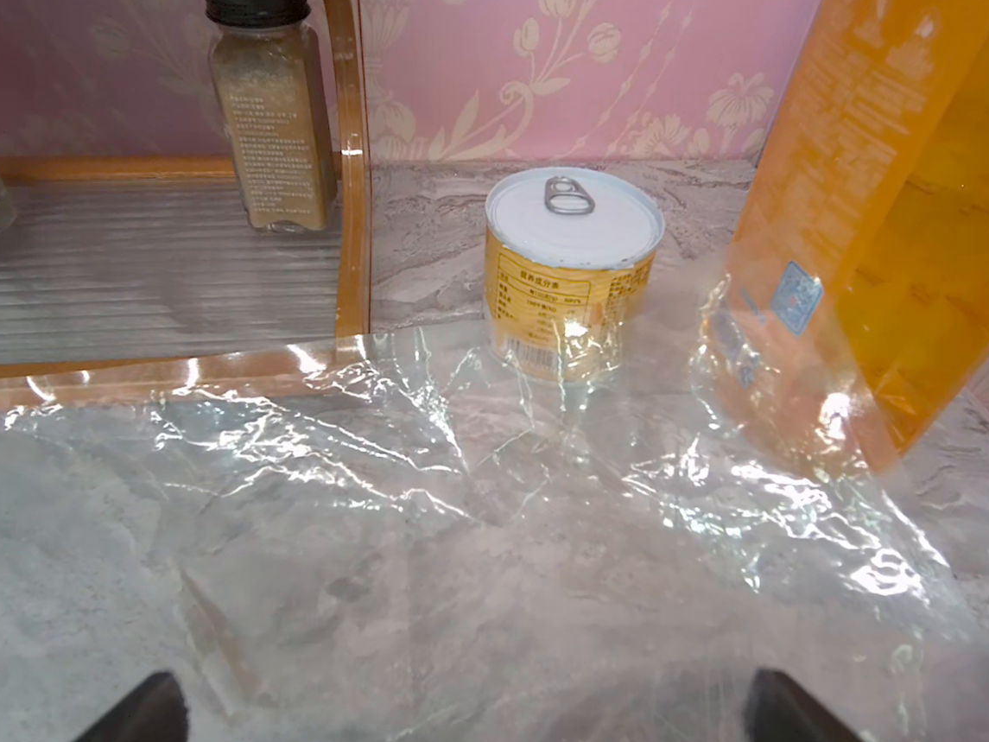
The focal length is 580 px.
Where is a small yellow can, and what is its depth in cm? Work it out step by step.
Position in the image: (577, 231)
Endpoints: (573, 378), (576, 168)
Size in the image = √((576 − 573)² + (378 − 168)²) = 210 px
Physical size ≈ 9.0 cm
Distance from the camera = focal length × physical size ÷ size in the image = 580 × 9.0 ÷ 210 = 24.9 cm
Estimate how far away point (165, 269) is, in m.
0.304
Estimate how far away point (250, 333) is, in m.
0.273
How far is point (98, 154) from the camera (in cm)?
41.4
